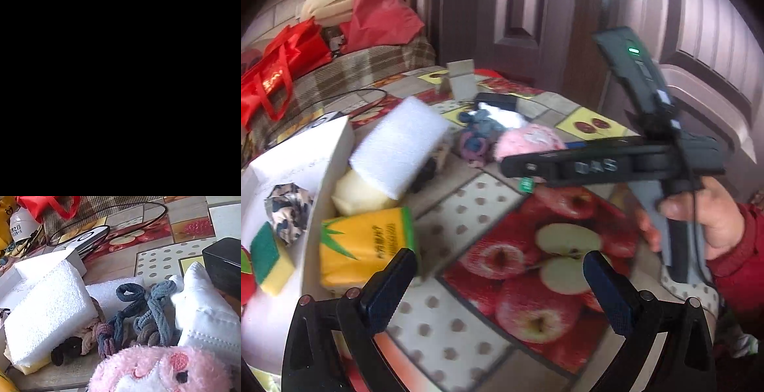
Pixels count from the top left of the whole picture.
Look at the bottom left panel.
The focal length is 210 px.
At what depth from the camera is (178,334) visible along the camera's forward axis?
4.72 inches

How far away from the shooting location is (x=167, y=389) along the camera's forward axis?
0.260 feet

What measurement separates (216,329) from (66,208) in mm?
712

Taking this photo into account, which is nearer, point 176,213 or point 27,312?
point 27,312

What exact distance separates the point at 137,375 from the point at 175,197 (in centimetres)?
50.1

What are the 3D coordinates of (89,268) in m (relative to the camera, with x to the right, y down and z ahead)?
(-0.049, -0.042, 0.337)

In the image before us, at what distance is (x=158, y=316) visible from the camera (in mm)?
131

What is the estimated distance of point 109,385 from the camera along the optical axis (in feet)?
0.30

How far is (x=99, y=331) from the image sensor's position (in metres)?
0.14

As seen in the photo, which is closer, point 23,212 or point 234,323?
point 234,323

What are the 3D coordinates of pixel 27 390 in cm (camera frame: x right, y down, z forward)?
(-9.7, 8.8, 18.1)

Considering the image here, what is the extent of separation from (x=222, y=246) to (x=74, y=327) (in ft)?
0.47

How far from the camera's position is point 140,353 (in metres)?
0.10

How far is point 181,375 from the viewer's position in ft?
0.27

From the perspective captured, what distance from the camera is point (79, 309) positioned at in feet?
0.49

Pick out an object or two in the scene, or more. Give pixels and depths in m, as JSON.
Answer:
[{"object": "white foam block", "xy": [49, 312], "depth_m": 0.160}, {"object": "white mask", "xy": [208, 316], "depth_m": 0.111}]

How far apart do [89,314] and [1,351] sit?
5.81 inches

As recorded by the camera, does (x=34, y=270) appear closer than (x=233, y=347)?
No
